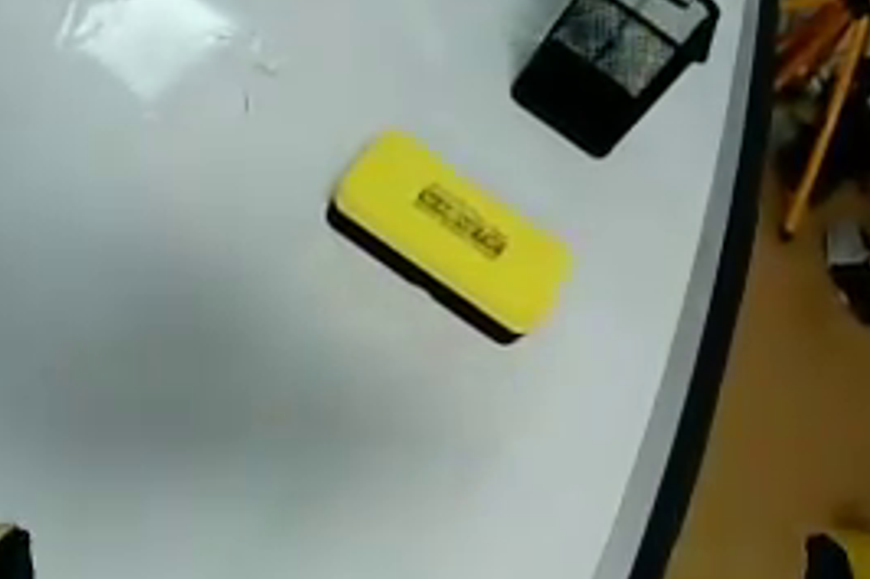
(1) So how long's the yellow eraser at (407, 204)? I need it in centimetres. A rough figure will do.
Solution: Based on the photo, the length of the yellow eraser at (407, 204) is estimated at 11 cm.
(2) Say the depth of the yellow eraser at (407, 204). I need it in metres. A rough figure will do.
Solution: Along the camera's viewing axis, the yellow eraser at (407, 204) is 0.31 m out.
